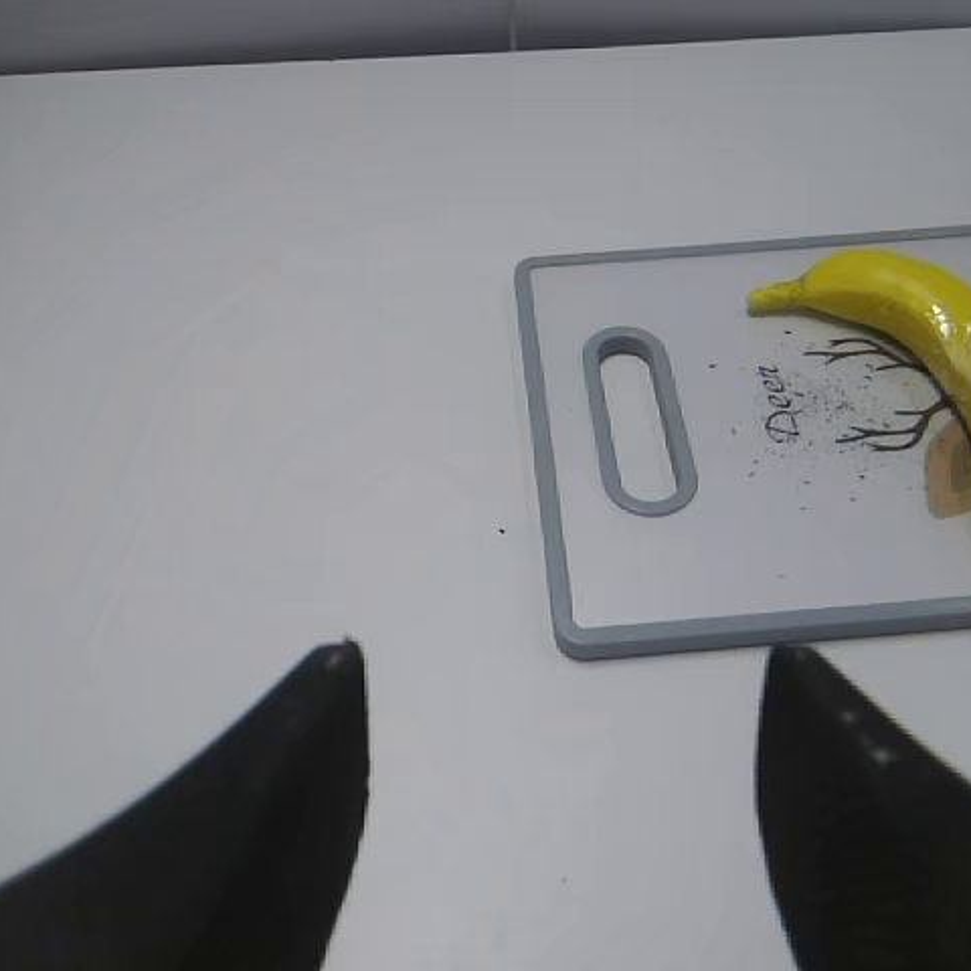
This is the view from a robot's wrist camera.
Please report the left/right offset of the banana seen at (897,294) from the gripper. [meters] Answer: 0.155 meters to the right, approximately.
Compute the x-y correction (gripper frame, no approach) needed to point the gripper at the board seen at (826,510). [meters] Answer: It's 0.112 meters to the right and 0.094 meters down in the gripper's frame.
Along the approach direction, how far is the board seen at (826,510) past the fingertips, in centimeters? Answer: The board seen at (826,510) is 27.8 centimeters ahead.
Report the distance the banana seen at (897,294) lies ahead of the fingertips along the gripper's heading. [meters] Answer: Looks like 0.349 meters.
